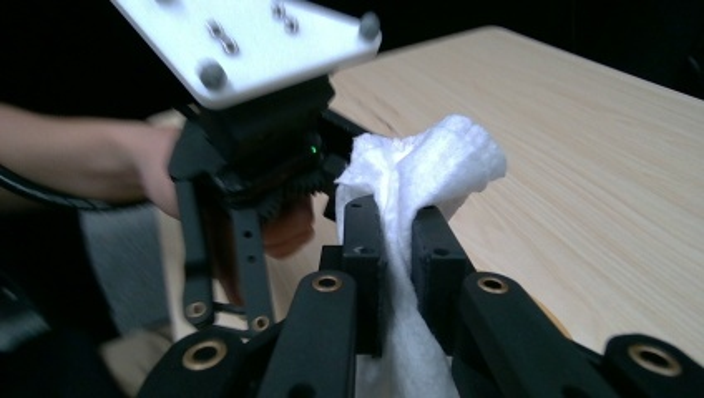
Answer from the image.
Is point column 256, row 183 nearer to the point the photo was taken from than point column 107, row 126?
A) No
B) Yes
B) Yes
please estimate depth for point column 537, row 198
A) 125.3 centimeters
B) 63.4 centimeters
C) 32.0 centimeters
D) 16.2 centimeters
C) 32.0 centimeters
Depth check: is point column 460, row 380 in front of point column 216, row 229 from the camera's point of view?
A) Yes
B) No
A) Yes
